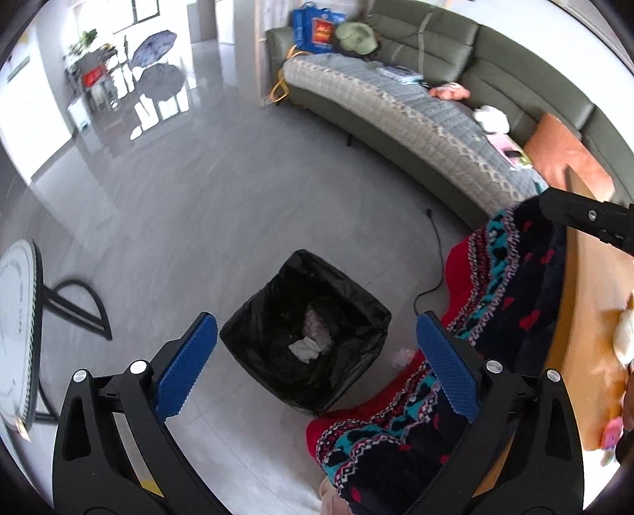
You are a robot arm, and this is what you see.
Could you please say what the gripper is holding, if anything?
Nothing, its jaws are open

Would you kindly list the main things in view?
There is a sofa with cushions and a cover, a bin lined with a black bag, a patterned cloth, a wooden surface, a round-topped table or stool, and a gripper with blue pads.

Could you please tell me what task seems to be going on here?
Possibly putting rubbish in a bin

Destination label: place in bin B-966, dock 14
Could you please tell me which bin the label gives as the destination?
The label gives bin B-966 as the destination.

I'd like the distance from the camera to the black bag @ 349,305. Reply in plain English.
Depth: 64.6 centimeters.

